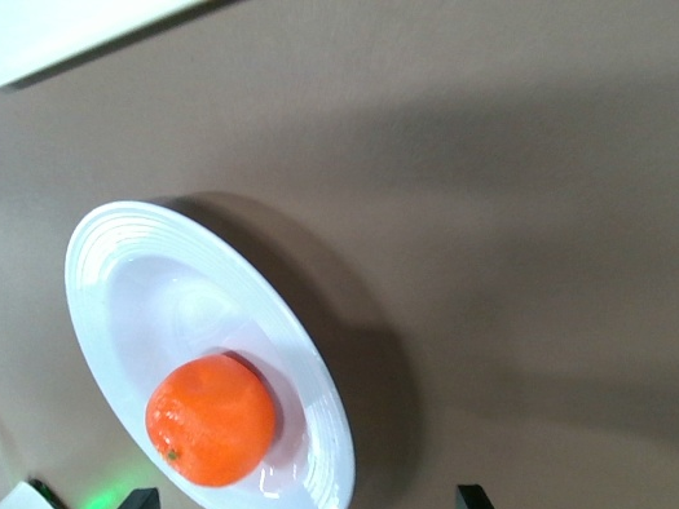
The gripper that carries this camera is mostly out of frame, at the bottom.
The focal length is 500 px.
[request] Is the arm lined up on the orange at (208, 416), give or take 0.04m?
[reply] No.
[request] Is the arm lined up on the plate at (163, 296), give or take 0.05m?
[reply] No.
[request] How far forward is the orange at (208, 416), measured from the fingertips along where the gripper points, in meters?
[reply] The orange at (208, 416) is 0.097m ahead.
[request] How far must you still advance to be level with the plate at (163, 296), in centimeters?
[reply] Estimated 14.3cm.
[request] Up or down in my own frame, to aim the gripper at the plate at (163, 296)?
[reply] You'd move up.
